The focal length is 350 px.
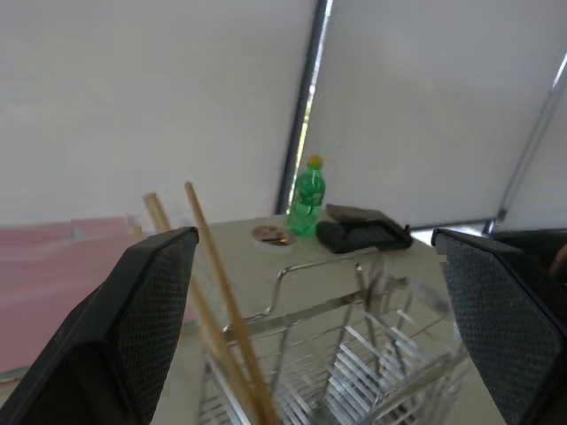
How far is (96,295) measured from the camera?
6.6 cm

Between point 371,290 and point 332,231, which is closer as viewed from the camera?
point 371,290

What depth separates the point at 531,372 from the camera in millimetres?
65

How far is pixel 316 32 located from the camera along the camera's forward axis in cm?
88.8

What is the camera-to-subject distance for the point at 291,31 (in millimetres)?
850

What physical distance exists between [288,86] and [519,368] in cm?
91.1

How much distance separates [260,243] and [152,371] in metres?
0.565

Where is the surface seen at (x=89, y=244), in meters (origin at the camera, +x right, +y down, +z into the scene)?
(-0.278, 0.045, 0.505)

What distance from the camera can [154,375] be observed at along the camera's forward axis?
73 mm

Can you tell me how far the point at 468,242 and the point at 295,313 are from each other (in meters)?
0.176

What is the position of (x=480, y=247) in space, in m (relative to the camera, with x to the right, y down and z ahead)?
(0.047, 0.008, 0.082)

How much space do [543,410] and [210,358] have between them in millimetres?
159

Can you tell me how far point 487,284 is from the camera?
7.8cm

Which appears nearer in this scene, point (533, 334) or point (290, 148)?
point (533, 334)

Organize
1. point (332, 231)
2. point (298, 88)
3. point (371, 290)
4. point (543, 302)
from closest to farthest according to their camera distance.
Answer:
point (543, 302)
point (371, 290)
point (332, 231)
point (298, 88)

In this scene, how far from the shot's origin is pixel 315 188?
27.57 inches

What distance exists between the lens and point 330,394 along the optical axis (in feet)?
1.129

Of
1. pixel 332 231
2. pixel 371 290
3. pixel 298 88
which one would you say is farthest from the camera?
pixel 298 88

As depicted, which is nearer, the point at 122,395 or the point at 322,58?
the point at 122,395

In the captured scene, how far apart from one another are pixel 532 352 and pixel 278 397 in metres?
0.312

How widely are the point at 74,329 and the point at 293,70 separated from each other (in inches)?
36.38

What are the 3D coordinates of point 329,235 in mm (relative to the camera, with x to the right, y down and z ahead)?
(92, 42, 692)

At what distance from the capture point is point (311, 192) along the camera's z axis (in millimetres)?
698
